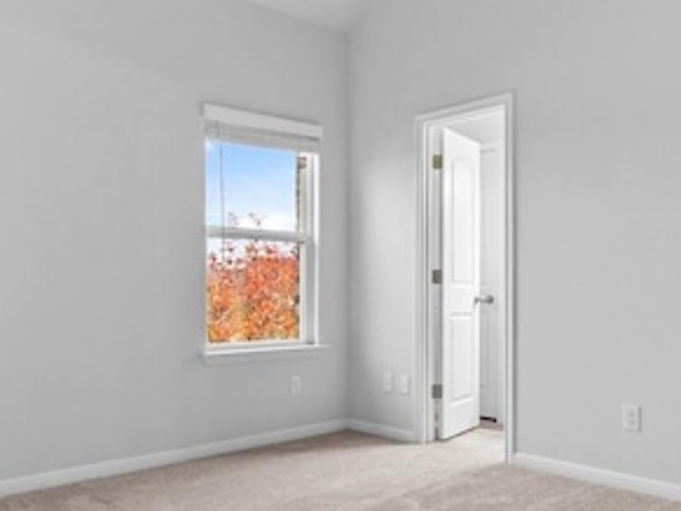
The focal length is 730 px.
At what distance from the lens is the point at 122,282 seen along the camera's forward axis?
150 inches

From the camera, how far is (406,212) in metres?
4.60

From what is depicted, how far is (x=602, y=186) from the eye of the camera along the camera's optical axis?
3.66 meters

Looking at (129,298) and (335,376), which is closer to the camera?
(129,298)

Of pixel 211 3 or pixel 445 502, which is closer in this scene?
pixel 445 502

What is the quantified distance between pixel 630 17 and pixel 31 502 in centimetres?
363

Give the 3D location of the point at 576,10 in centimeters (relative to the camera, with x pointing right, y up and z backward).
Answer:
(121, 124, -377)

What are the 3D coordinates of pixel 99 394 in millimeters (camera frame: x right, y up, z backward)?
(-1237, -718, -3725)

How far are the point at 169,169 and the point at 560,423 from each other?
2.49 meters

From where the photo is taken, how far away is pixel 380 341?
4745 mm

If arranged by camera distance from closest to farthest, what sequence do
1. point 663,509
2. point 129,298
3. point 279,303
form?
1. point 663,509
2. point 129,298
3. point 279,303

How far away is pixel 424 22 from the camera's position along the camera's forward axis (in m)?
4.50

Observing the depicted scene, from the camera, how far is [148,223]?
3922mm

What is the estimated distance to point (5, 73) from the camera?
3.45 metres

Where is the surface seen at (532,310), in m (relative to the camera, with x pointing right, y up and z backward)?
(1.03, -0.30, -3.91)

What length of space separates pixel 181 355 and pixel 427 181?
180 centimetres

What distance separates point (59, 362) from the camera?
11.8 ft

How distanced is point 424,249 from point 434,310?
383mm

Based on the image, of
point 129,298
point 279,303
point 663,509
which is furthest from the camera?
point 279,303

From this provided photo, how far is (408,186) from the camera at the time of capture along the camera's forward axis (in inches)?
180

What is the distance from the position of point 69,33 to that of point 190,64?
692mm

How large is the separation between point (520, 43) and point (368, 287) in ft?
5.80

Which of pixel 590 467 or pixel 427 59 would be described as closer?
pixel 590 467
